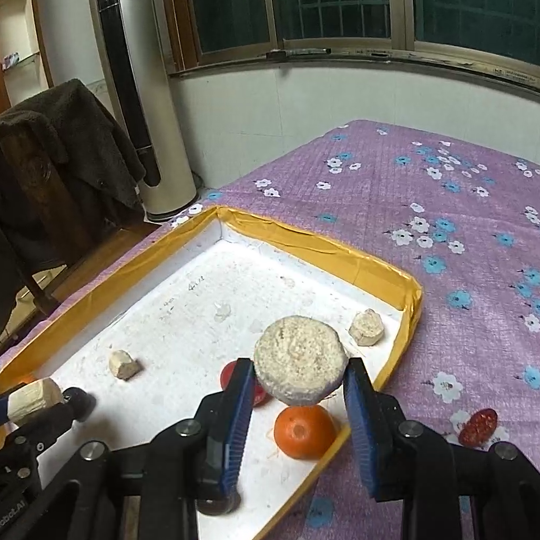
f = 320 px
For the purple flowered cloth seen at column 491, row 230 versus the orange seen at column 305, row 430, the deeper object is the purple flowered cloth.
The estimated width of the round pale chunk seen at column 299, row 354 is 32 mm.
